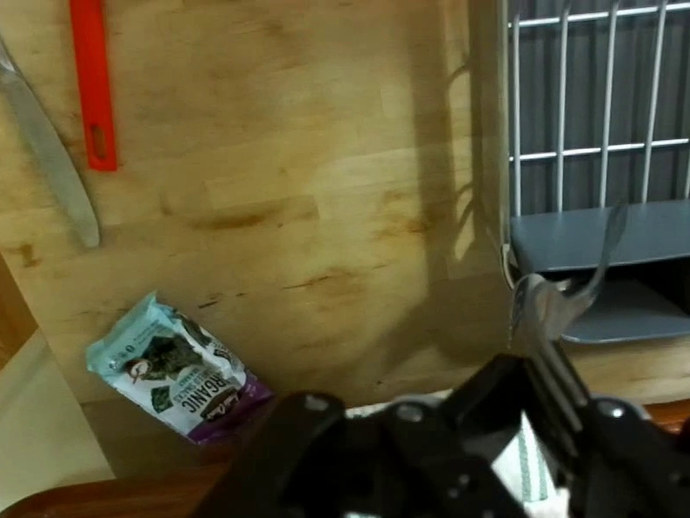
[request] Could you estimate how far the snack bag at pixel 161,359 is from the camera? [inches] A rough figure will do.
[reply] Around 21 in.
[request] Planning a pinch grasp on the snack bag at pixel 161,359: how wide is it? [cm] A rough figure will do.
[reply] It measures about 9 cm.
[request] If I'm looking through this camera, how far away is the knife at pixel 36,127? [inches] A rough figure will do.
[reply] About 18 in from the camera.
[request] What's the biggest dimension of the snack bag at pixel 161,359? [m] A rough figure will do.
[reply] Roughly 0.13 m at its longest.
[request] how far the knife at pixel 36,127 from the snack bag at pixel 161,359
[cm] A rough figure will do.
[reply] Straight line: 20 cm.
